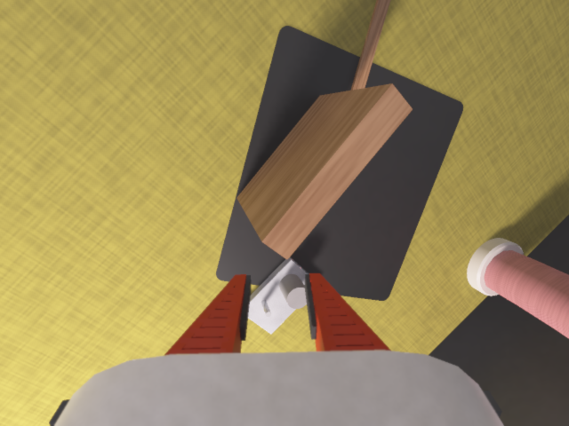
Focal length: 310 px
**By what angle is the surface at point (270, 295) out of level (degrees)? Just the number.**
0

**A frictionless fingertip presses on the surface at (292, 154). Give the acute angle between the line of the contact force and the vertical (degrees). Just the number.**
90

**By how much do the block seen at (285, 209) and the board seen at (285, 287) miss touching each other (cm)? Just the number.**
7.4

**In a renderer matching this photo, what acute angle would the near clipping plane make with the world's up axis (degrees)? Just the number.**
67

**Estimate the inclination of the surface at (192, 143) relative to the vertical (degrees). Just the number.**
90

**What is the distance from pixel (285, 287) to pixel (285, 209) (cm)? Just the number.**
16.1

